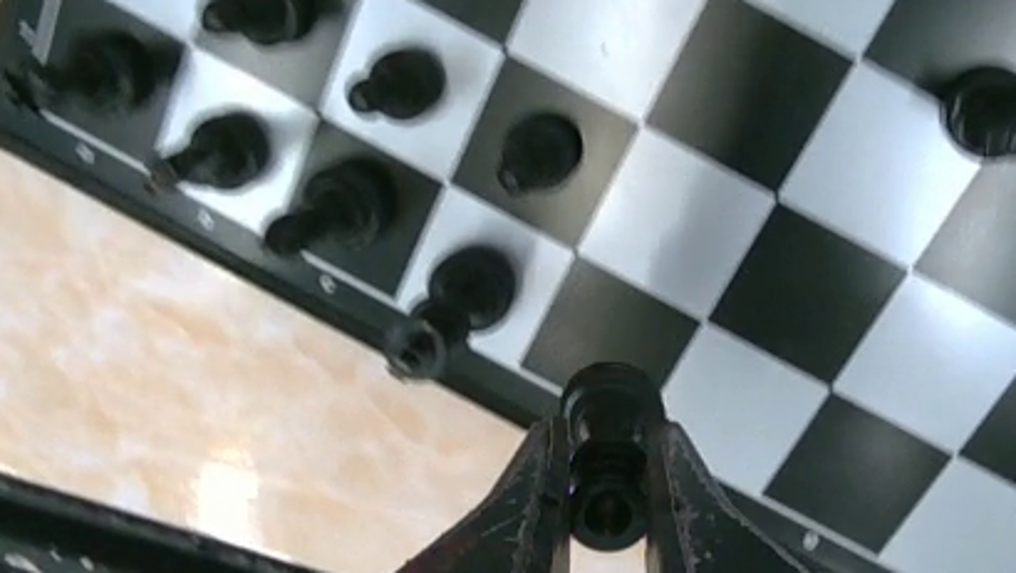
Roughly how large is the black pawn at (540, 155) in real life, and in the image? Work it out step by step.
Real size: about 1.6 cm
Endpoints: (501, 155), (581, 155)
Size in the image = 581 - 501 = 80 px
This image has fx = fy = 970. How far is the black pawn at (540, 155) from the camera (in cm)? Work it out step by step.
Depth = focal length * real size / size in the image = 970 * 1.6 / 80 = 19.4 cm
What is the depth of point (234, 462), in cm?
26.7
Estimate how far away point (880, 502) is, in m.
0.221
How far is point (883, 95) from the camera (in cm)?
18.9
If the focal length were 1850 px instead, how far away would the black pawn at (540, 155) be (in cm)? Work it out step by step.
Depth = focal length * real size / size in the image = 1850 * 1.6 / 80 = 37.0 cm
